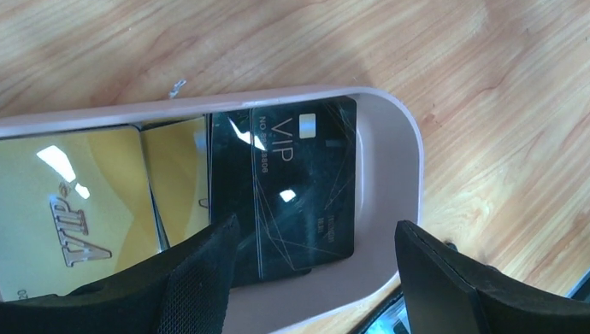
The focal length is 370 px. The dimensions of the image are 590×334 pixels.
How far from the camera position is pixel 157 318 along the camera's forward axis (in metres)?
0.076

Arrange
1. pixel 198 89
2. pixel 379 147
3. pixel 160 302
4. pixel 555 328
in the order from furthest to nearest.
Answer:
1. pixel 379 147
2. pixel 198 89
3. pixel 160 302
4. pixel 555 328

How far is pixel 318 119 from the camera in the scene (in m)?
0.172

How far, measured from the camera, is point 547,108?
263 mm

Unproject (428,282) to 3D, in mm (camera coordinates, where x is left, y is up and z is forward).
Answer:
(-37, -32, 100)

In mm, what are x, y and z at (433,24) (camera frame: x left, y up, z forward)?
(-78, 80, 204)

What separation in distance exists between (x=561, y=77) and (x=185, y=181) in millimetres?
275

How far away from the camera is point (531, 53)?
242mm

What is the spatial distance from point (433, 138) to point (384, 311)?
0.117 m

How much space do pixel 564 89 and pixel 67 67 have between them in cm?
31.5

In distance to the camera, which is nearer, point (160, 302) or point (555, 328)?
point (555, 328)

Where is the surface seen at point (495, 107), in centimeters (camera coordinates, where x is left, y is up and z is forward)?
(-13.5, 4.0, 24.0)

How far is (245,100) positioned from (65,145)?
0.215ft

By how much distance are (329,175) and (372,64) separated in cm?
6.5

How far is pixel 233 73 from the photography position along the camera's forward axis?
0.168 metres

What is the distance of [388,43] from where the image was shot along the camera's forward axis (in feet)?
0.642

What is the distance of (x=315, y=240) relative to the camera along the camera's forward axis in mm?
187

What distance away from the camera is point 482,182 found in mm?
253

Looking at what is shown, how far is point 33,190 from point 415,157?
15.2cm

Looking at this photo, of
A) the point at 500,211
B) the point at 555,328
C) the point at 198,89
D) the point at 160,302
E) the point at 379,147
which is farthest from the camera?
the point at 500,211

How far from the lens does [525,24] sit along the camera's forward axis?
0.765 feet

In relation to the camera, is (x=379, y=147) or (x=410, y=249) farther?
(x=379, y=147)

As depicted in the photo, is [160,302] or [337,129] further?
[337,129]
